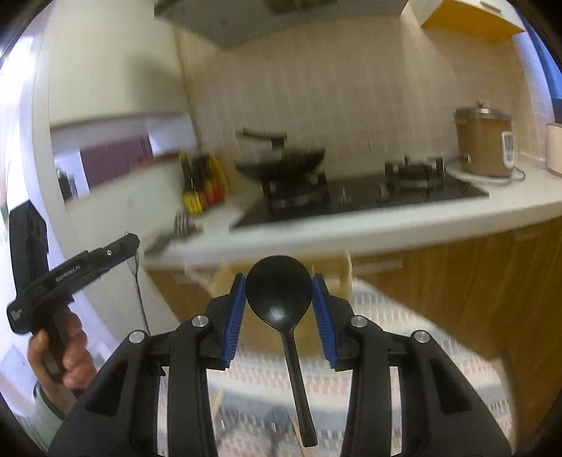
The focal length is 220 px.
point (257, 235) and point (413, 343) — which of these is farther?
point (257, 235)

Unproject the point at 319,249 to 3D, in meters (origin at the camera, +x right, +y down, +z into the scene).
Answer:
(0.080, 0.042, 0.438)

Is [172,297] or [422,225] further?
[172,297]

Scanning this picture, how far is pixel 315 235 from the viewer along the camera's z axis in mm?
431

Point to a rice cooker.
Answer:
(484, 144)

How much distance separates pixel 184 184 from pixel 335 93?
29.34 inches

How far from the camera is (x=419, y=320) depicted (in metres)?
0.277

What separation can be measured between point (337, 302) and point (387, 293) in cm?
45.6

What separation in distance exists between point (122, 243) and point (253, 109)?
0.912 meters

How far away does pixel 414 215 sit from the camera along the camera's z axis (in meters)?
0.393

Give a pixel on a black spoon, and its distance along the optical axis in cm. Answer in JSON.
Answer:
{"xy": [279, 291], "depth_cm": 11.1}

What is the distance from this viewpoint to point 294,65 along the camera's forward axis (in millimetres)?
759

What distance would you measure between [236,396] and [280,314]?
0.261 m

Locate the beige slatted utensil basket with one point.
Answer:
(337,277)

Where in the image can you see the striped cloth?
[436, 321]

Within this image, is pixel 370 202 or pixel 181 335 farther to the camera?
pixel 370 202

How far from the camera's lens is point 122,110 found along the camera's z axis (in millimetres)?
547

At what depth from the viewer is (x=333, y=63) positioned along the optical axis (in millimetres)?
713

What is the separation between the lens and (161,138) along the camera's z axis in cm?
102.3

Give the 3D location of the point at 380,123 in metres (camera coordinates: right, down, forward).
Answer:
(0.433, -0.455, 0.785)

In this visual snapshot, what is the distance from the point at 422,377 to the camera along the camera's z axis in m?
0.046
